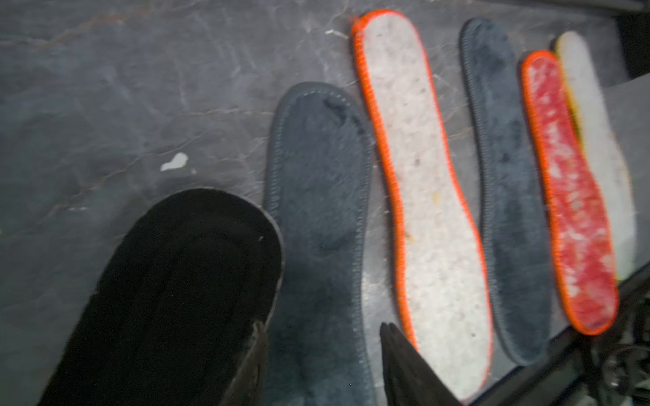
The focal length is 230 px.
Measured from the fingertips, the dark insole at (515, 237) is 17.9 cm away.
